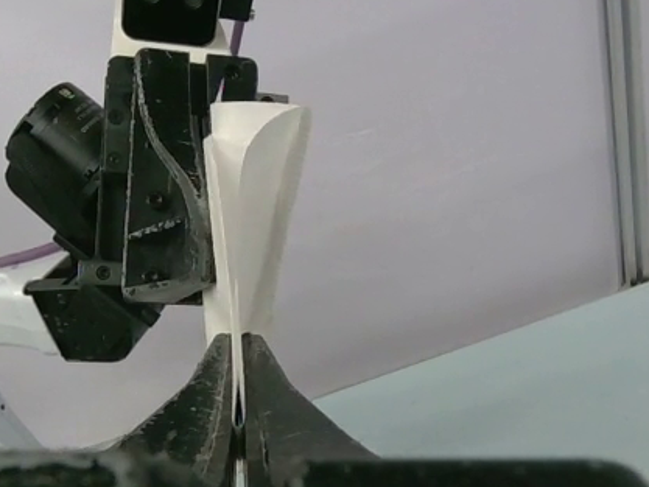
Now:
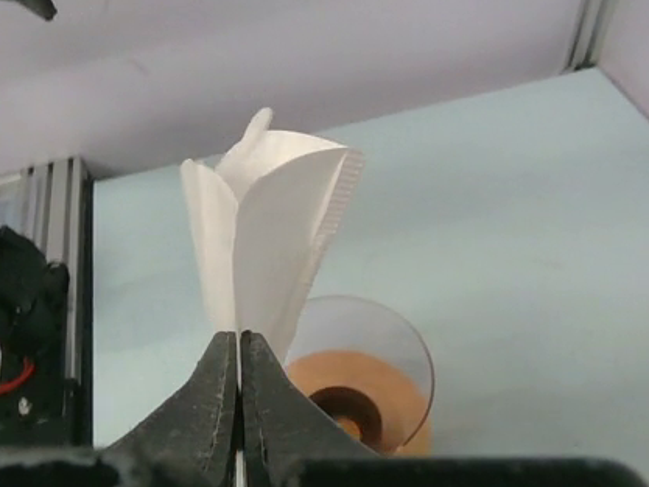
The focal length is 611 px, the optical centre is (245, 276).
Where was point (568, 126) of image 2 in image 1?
[636, 342]
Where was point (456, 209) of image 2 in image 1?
[538, 438]
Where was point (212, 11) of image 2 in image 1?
[276, 283]
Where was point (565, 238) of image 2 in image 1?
out of view
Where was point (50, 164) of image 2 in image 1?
hidden
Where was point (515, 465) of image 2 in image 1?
on the gripper
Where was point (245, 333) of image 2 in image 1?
on the gripper
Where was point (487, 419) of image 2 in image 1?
out of view
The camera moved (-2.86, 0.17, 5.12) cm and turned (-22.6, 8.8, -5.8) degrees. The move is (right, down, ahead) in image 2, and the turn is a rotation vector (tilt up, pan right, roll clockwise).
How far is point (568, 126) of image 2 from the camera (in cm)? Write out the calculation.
Same point in image 1: (636, 342)
Lens distortion: small
With the camera's turn undone = (636, 342) rotated by (22.6, -8.8, 5.8) degrees = (525, 134)
Shift in x = 525 − 568 = -43 px
Pixels from centre = 525 − 245 = 280 px
Depth = (focal length × move right − pixels from centre × move ahead) / shift = (611 × (-2.86) − 280 × 5.12) / (-43) = (-1747.46 − 1433.6) / (-43) = -3181.06 / (-43) = 74.0 cm
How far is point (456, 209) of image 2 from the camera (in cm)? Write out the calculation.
Same point in image 1: (538, 438)
Lens distortion: small
With the camera's turn undone = (538, 438) rotated by (22.6, -8.8, 5.8) degrees = (418, 212)
Shift in x = 418 − 456 = -38 px
Pixels from centre = 418 − 245 = 173 px
Depth = (focal length × move right − pixels from centre × move ahead) / shift = (611 × (-2.86) − 173 × 5.12) / (-38) = (-1747.46 − 885.76) / (-38) = -2633.22 / (-38) = 69.3 cm
